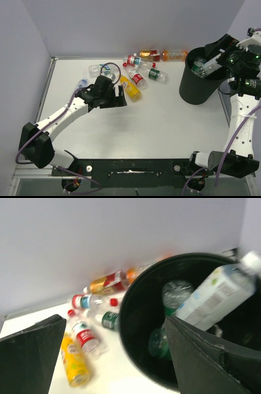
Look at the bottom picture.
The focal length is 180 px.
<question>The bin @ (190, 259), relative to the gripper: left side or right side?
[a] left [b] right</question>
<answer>[b]</answer>
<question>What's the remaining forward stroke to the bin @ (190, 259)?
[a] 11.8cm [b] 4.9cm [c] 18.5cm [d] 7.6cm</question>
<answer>[c]</answer>
